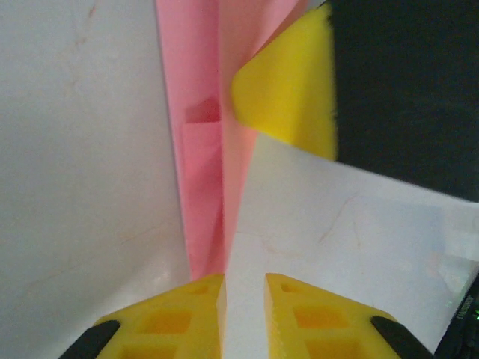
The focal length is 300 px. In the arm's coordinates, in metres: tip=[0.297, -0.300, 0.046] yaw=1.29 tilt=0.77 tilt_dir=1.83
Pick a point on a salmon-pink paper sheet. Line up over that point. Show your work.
Salmon-pink paper sheet: pixel (210, 37)
Spot straight below the gripper: (197, 263)
Error right in the picture ~ 0.006 m
Error up in the picture ~ 0.086 m
Picture right, in the arm's axes = (cos(yaw), sin(yaw)) = (cos(1.29), sin(1.29)) = (0.277, 0.961)
Picture up, in the arm's axes = (-sin(yaw), cos(yaw)) = (-0.961, 0.277)
Move = error right * picture right + error up * picture up = 0.006 * (0.277, 0.961) + 0.086 * (-0.961, 0.277) = (-0.081, 0.030) m
Target = tip + move = (0.297, -0.300) + (-0.081, 0.030) = (0.216, -0.270) m
Length of the move = sqrt((-0.081)**2 + 0.030**2) = 0.086 m
Already lined up (within 0.02 m)? 0.086 >= 0.02, so no
